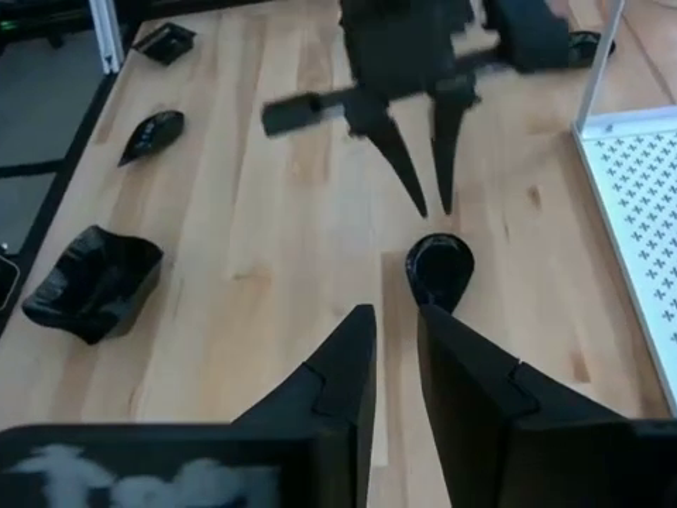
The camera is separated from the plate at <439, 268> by 0.33 m.
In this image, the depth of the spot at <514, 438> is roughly 0.06 m.
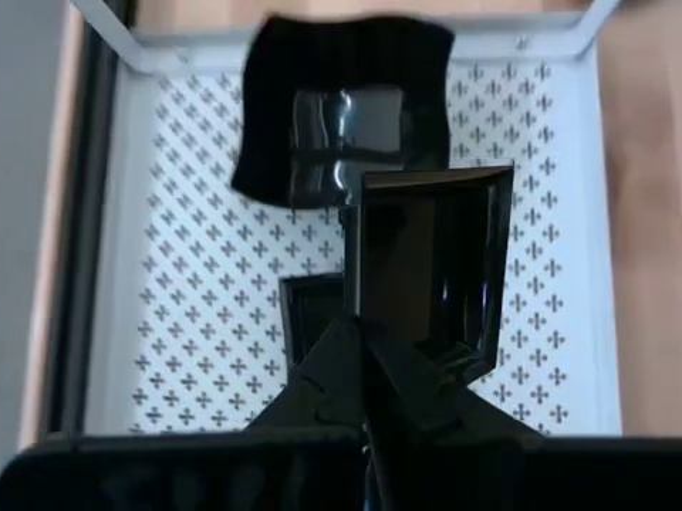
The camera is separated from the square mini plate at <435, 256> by 0.14 m.
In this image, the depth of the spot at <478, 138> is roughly 0.22 m.
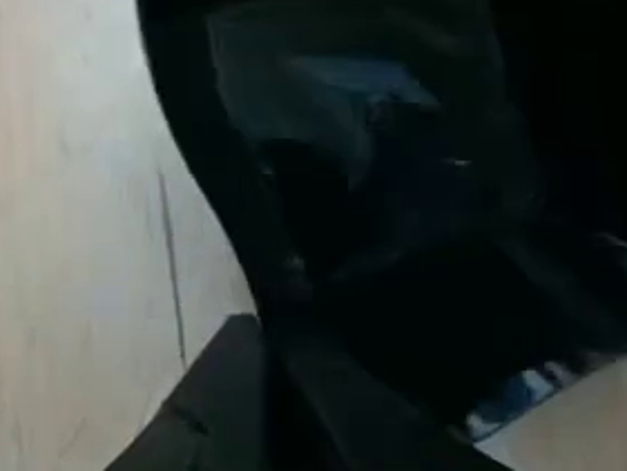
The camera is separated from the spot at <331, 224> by 0.11 m.
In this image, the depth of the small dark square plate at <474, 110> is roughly 0.12 m.
